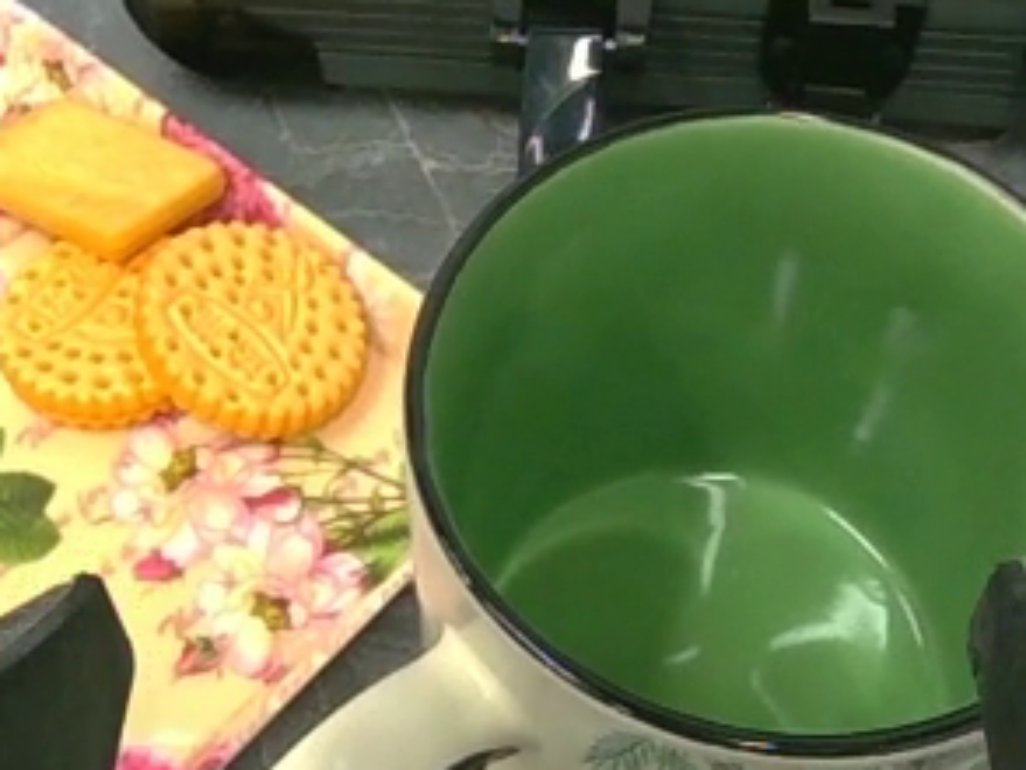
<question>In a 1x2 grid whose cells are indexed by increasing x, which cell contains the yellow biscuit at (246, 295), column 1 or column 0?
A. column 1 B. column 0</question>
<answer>B. column 0</answer>
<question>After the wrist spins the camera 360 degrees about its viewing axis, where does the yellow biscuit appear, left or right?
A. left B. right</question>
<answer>A. left</answer>
